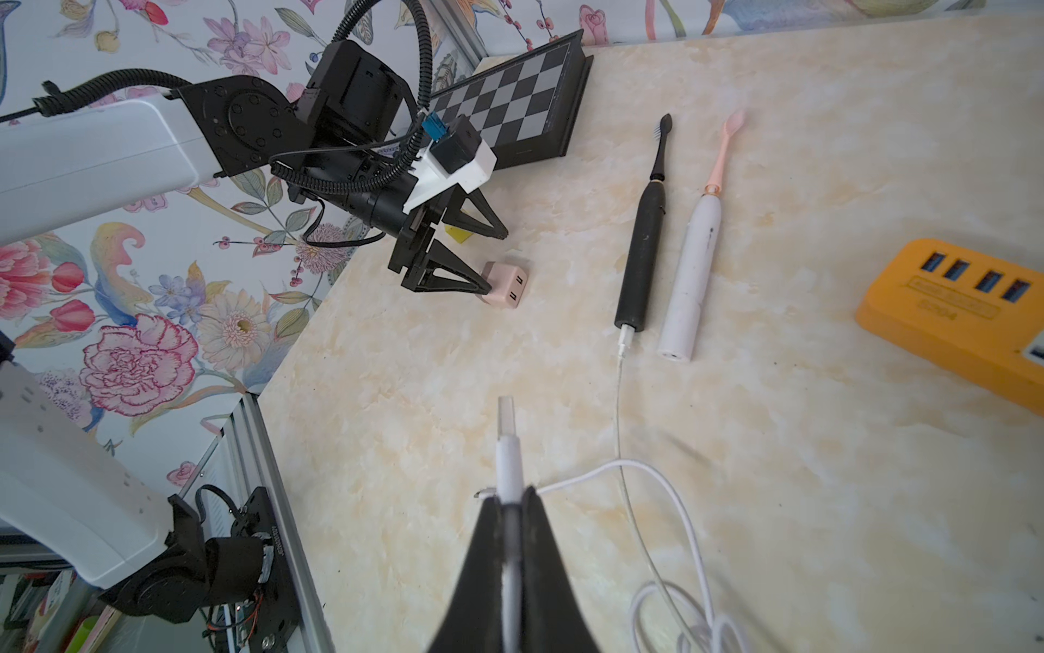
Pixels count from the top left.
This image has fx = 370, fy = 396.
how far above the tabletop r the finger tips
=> 20.6 cm
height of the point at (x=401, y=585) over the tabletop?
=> 0.0 cm
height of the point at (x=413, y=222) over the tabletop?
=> 13.3 cm
